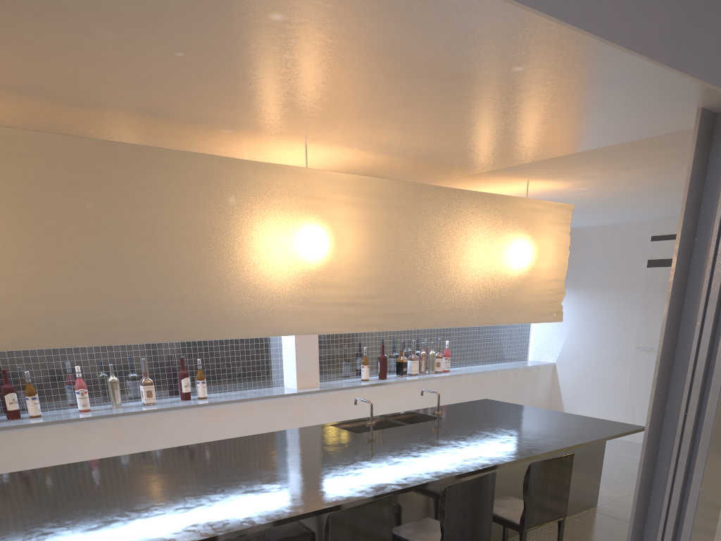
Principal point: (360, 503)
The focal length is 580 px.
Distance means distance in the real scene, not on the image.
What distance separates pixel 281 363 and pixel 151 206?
62.2 inches

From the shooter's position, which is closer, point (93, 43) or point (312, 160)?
point (93, 43)

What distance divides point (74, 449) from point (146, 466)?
666mm

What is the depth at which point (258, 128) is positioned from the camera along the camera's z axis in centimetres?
137

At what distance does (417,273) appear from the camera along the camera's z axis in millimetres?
1804

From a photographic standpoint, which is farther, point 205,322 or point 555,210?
point 555,210

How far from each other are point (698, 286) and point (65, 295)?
1.45 m

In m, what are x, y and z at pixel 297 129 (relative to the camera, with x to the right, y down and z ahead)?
(-0.15, -0.89, 1.38)

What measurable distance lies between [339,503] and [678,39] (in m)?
1.09

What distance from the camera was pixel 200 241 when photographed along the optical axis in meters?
1.39

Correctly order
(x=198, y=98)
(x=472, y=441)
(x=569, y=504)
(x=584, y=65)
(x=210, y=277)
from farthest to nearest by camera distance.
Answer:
(x=569, y=504), (x=472, y=441), (x=210, y=277), (x=198, y=98), (x=584, y=65)

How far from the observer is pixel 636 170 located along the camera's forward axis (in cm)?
187

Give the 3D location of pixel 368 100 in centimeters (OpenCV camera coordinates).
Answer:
(2, -82, 118)

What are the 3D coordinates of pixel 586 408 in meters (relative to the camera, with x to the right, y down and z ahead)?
(1.45, -0.61, 3.73)

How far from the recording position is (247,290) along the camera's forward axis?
1492 millimetres

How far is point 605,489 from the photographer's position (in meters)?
2.69

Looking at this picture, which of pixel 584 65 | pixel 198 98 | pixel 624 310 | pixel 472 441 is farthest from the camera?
pixel 624 310

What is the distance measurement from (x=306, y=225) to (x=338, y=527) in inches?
33.3

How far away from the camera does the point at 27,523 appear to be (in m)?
1.32

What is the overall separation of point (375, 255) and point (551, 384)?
252 centimetres

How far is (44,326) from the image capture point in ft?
4.09

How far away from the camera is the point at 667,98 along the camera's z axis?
1174 mm

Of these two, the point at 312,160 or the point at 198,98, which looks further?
the point at 312,160
